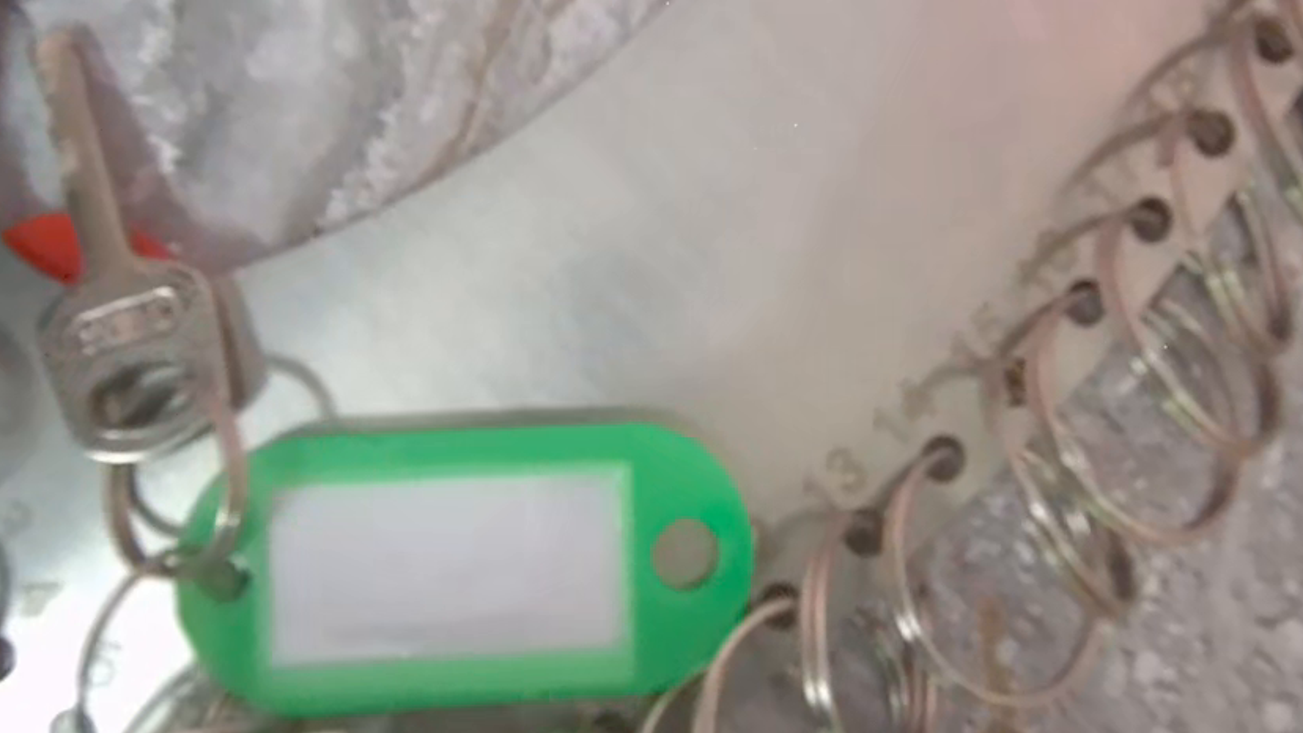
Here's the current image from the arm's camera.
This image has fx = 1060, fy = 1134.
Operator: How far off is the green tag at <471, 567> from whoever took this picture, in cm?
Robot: It's 9 centimeters away.
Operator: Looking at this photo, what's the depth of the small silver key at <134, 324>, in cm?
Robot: It's 10 centimeters away.
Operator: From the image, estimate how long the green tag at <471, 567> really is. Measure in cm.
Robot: Roughly 4 centimeters at its longest.
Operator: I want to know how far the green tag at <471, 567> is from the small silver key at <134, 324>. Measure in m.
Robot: Straight line: 0.04 meters.
